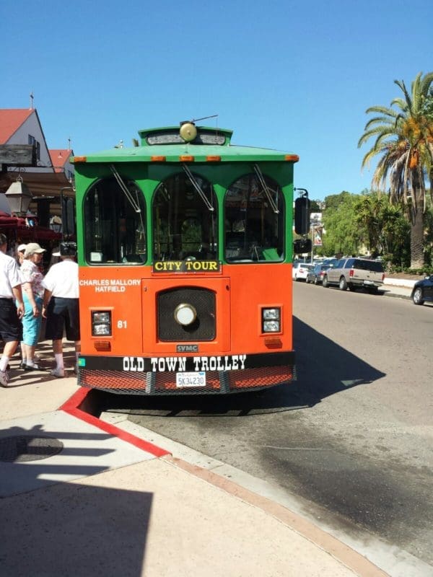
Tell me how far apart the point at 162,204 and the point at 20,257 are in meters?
3.89

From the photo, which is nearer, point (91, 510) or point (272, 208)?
point (91, 510)

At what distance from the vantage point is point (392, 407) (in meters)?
6.93

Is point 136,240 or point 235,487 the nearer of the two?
point 235,487

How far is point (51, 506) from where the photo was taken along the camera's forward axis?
3.74 metres

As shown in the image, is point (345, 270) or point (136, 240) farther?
point (345, 270)

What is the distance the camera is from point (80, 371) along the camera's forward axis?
6.06 meters

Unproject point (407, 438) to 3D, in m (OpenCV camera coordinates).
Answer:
(2.04, 1.61, 5.74)

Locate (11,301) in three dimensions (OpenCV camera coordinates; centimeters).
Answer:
(-263, 16, 691)

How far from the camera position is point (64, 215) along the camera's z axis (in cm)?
611

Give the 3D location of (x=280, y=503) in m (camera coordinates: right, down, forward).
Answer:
(0.49, 1.64, 4.10)

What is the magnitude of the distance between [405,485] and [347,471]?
0.51 metres

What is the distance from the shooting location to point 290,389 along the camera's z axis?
7762 mm

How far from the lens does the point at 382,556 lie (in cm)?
343

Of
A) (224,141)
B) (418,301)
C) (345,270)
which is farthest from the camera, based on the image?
(345,270)

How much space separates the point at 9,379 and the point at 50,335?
0.86 m

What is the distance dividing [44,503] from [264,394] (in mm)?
4123

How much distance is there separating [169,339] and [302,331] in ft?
24.4

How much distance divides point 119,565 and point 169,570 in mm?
290

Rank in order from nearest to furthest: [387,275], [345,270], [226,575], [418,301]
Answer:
[226,575] → [418,301] → [345,270] → [387,275]

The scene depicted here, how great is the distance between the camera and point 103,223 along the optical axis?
243 inches

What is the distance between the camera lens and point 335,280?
29922mm

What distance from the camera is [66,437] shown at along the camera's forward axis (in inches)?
199
